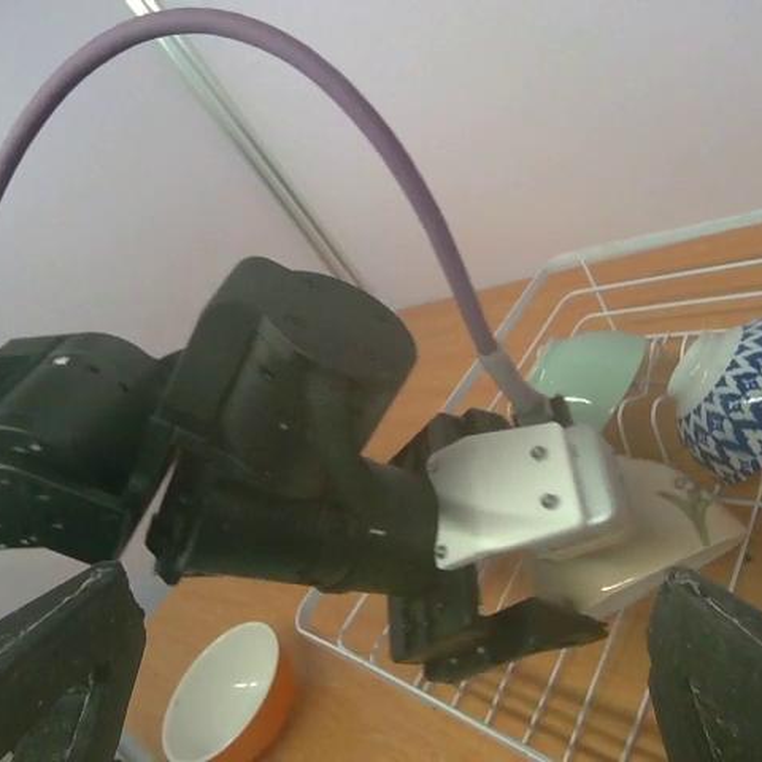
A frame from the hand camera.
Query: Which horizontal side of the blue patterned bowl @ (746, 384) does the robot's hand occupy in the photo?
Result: Left
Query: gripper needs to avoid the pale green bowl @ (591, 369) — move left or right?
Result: Left
